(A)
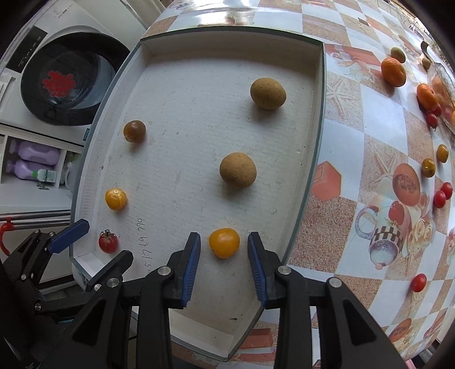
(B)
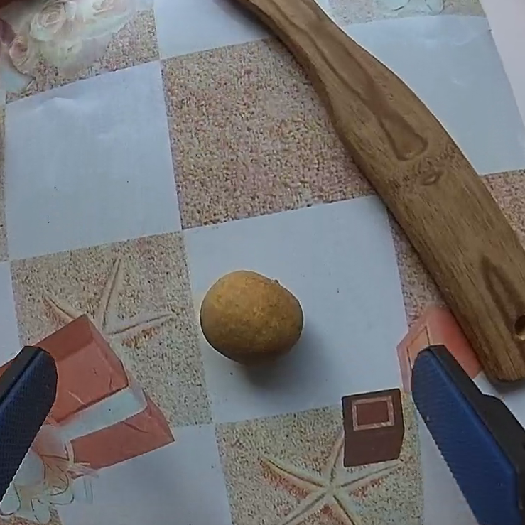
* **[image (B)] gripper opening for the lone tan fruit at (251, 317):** 2.8 centimetres.
